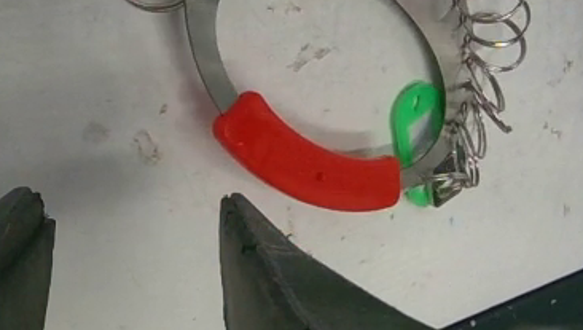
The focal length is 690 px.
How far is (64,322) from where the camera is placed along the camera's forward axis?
192 mm

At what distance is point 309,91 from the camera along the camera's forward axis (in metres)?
0.22

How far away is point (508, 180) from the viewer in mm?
303

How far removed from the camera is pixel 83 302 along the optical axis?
19.4 centimetres

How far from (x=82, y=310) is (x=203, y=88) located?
0.239 ft

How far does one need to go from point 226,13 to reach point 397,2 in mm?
65

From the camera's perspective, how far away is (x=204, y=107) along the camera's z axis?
19.7 cm

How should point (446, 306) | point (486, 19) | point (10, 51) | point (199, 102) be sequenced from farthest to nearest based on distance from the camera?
point (446, 306), point (486, 19), point (199, 102), point (10, 51)

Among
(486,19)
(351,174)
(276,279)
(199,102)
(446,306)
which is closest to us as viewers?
(276,279)

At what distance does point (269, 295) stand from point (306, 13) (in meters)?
0.14

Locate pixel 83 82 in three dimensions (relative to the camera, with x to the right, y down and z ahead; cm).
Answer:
(-5.3, -2.1, 17.1)

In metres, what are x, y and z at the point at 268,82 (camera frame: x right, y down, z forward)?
(-0.008, -0.025, 0.209)

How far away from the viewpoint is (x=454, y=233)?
29.4 cm

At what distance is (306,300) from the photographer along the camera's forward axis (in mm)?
88

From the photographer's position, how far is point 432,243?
28.6cm

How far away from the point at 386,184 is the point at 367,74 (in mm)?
37

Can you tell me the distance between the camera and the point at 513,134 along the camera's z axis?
0.965ft

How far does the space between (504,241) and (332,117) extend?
125 mm

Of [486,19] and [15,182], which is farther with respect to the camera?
[486,19]

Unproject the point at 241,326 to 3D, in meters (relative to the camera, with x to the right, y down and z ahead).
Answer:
(-0.008, 0.025, 0.108)

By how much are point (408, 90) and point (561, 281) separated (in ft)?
0.54

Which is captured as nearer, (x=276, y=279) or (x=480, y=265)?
(x=276, y=279)

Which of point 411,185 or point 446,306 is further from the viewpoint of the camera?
point 446,306
